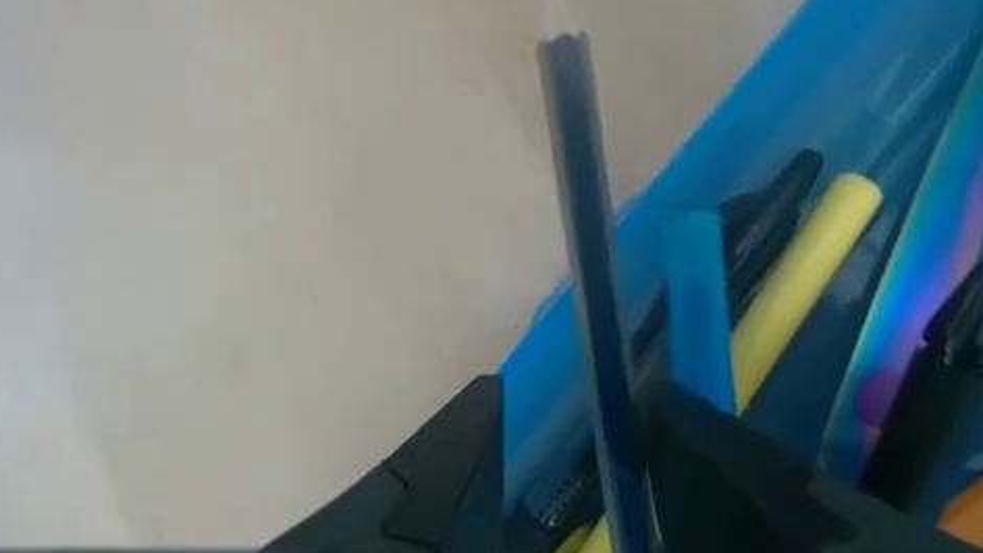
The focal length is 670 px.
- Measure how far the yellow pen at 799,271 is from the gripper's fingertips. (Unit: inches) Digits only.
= 1.6
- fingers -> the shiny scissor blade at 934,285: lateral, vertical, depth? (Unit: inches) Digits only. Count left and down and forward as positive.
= (-2.2, -0.8, 0.1)
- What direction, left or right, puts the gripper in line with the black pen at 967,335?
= right
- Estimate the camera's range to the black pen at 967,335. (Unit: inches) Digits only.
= 3.7
